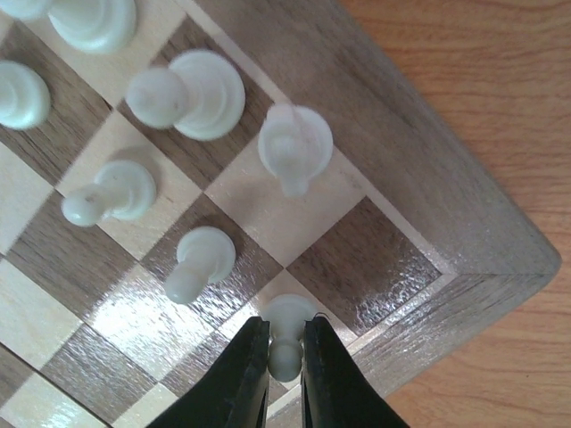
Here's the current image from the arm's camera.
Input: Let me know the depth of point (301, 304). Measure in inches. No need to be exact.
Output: roughly 4 in
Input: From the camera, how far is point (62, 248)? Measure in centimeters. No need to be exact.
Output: roughly 10 cm
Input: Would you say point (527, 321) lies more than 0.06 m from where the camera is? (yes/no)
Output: yes
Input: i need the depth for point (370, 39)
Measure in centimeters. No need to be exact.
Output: roughly 8 cm
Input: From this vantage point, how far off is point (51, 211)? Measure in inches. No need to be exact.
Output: roughly 4 in
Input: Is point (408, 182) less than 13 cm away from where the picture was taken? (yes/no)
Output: yes
